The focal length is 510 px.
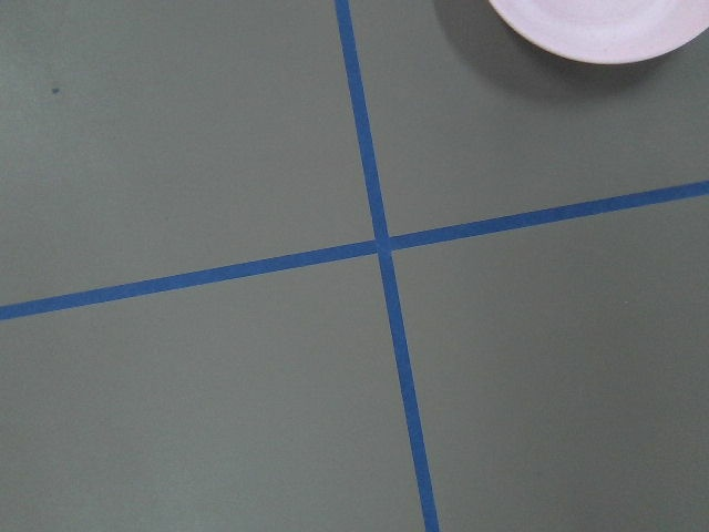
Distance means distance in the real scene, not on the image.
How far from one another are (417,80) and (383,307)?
0.550 ft

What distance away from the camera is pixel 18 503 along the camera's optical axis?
0.372 m

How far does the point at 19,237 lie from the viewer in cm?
36.9

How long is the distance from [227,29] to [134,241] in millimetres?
167

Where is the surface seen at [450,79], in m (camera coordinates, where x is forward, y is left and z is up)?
(0.376, -0.070, 0.138)

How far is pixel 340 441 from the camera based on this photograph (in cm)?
37.9

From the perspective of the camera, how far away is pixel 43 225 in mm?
369

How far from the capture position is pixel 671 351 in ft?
1.262

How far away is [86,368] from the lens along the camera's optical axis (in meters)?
0.372

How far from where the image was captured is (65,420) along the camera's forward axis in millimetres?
372

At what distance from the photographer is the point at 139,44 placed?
37.0 centimetres

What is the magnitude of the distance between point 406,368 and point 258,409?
0.112m

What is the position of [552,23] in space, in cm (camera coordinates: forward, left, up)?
(37.0, -14.3, 17.6)

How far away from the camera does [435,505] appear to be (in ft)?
1.254

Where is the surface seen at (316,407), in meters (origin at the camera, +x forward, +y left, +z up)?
(0.378, 0.028, -0.102)

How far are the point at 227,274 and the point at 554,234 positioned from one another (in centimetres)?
24.2

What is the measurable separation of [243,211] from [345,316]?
0.107 metres

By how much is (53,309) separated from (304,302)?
7.10 inches
